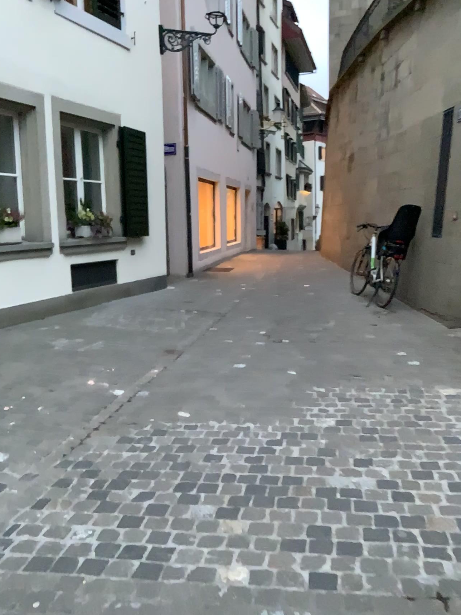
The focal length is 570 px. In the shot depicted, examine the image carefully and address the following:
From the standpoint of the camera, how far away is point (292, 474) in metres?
2.83

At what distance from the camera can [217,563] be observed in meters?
2.15

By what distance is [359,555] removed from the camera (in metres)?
2.15

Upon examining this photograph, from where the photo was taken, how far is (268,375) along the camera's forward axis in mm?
4518

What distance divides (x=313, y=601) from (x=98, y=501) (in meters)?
1.15

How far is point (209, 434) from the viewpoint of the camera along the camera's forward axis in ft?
11.1

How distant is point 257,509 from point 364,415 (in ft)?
4.26

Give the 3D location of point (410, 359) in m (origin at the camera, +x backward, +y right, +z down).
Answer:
(-4.80, 1.51, 0.44)

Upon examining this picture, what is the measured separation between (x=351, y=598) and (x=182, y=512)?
871 millimetres

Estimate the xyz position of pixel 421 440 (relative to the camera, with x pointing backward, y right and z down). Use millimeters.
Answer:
(-3161, 1059, 738)

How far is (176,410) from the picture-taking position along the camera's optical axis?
12.5ft

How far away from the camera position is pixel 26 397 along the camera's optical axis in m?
4.05

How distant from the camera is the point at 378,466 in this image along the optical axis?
2.87 metres

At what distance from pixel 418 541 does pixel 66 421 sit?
2.29m

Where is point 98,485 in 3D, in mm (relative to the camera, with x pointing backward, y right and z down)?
(-2794, -639, 868)

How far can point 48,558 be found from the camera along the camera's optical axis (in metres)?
2.22
